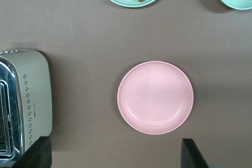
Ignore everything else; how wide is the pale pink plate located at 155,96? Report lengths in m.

0.202 m

